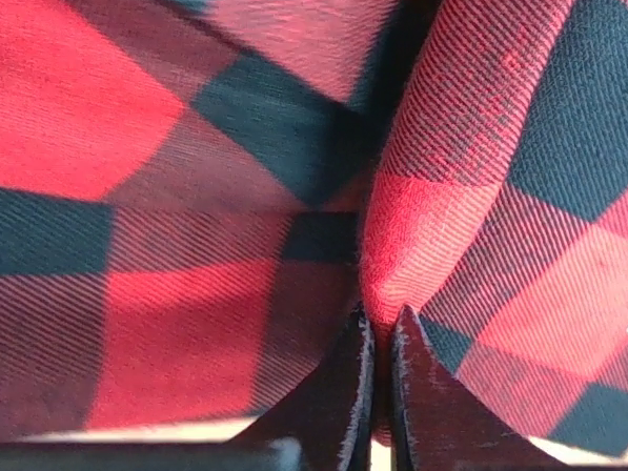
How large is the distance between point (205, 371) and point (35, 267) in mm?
42

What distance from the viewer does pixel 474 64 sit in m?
0.135

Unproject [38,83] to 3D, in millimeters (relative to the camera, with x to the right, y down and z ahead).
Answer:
(-44, -25, 116)

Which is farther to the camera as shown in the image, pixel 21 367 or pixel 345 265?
pixel 345 265

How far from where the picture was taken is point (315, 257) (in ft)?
0.513

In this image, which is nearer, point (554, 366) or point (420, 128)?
point (420, 128)

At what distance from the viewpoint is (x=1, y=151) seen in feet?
0.397

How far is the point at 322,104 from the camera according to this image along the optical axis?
141 mm

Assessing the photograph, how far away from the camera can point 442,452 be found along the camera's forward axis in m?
0.074

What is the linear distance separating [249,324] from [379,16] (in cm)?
7.1

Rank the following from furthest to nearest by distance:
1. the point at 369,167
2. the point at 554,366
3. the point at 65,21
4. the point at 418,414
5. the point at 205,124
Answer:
1. the point at 554,366
2. the point at 369,167
3. the point at 205,124
4. the point at 65,21
5. the point at 418,414

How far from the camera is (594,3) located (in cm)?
14.9

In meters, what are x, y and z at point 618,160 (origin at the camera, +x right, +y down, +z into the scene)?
(0.077, -0.019, 0.166)

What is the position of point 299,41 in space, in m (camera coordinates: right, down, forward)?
(-0.002, -0.036, 0.129)

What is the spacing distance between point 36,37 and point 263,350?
0.079 m

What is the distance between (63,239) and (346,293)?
6.3 centimetres

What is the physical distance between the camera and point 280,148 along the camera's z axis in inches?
5.61

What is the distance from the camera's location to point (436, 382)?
0.322ft

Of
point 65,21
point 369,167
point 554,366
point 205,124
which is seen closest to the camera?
point 65,21

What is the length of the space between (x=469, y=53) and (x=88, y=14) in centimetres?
7.0

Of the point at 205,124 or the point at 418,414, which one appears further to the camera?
the point at 205,124

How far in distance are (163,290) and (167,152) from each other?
29 millimetres

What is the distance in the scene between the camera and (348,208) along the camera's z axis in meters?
0.157
